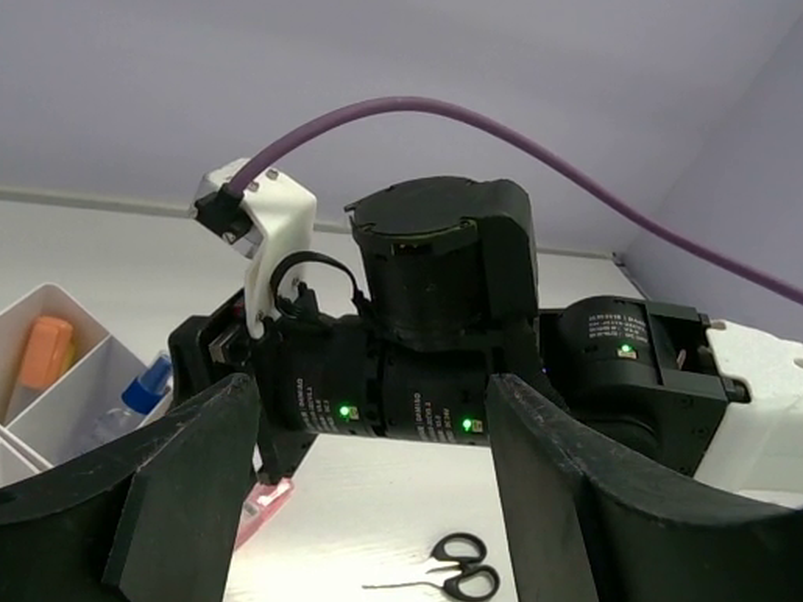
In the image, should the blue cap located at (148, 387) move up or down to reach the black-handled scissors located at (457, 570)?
down
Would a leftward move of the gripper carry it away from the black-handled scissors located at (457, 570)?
Yes
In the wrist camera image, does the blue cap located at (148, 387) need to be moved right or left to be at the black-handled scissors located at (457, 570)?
right
